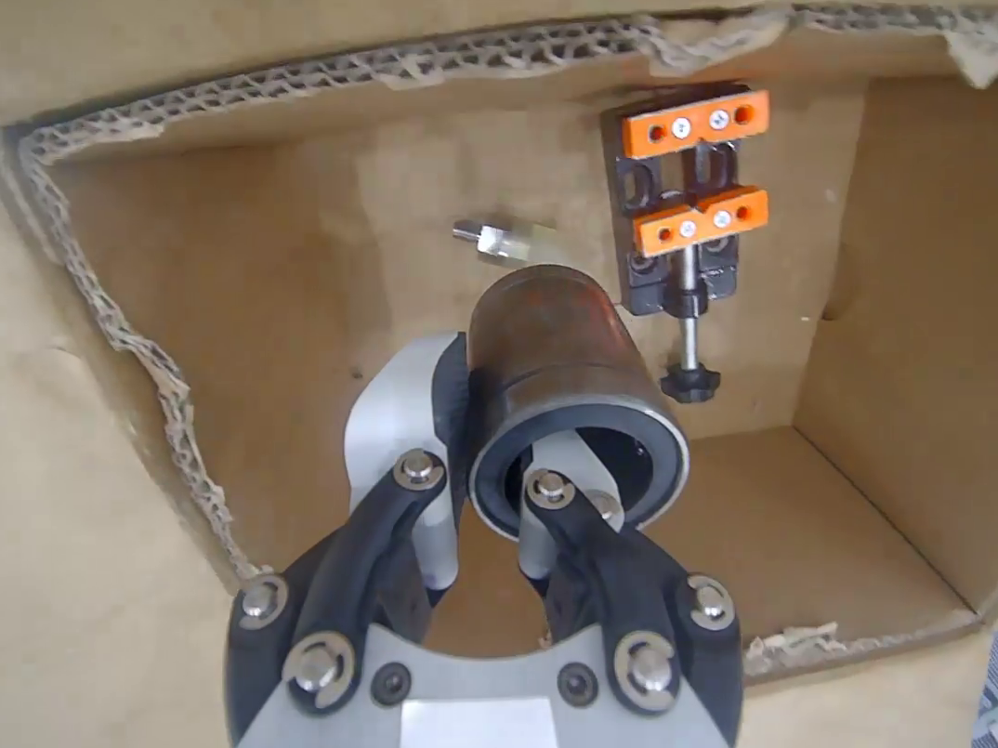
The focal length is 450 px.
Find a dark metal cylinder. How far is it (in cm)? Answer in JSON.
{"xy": [553, 359], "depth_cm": 11.0}
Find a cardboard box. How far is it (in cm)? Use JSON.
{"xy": [904, 467], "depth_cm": 22.3}
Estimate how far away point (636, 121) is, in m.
0.177
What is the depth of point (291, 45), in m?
0.066
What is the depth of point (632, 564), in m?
0.079
